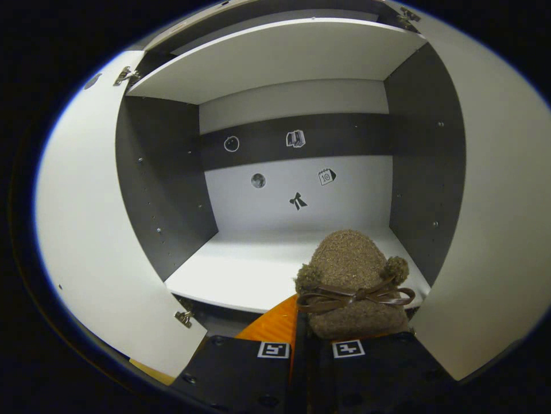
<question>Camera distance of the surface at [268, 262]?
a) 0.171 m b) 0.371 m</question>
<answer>b</answer>
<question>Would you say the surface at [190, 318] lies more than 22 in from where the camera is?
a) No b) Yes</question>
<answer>a</answer>
